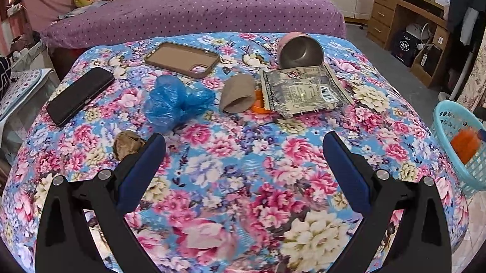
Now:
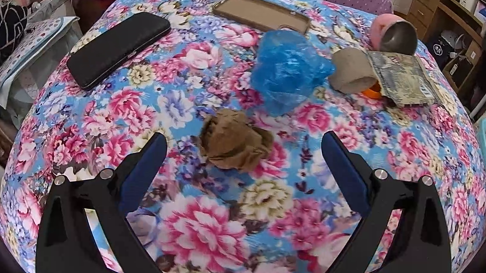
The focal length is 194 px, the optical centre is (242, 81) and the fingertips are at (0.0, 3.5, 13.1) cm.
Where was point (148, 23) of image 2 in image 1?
[98, 77]
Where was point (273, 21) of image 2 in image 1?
[188, 62]
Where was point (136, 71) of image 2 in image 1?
[90, 112]
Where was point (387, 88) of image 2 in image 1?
[275, 102]
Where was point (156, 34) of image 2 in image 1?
[103, 85]
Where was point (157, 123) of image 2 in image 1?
[100, 144]
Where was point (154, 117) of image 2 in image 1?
[98, 141]
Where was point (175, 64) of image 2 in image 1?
[113, 105]
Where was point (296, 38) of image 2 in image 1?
[167, 80]
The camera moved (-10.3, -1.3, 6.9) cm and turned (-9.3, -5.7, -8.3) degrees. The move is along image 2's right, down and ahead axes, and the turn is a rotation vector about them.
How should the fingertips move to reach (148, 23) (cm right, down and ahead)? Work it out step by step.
Same point in image 1: (98, 77)
Lens distortion: too large to triangulate
Depth by eye: about 24.2 cm
Right of the camera: about -13.4 cm
Down from the camera: about -8.1 cm
From the fingertips = (right, down, depth) - fingertips = (-13.4, -8.1, 24.2) - (0.0, 3.5, 13.1) = (-13.4, -11.6, 11.1) cm
Between the fingers? no
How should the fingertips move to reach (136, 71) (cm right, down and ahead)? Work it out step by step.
Same point in image 1: (90, 112)
Lens distortion: too large to triangulate
Depth by eye: about 19.3 cm
Right of the camera: about -11.9 cm
Down from the camera: about -1.1 cm
From the fingertips = (right, down, depth) - fingertips = (-11.9, -1.1, 19.3) - (0.0, 3.5, 13.1) = (-11.9, -4.6, 6.2) cm
Between the fingers? no
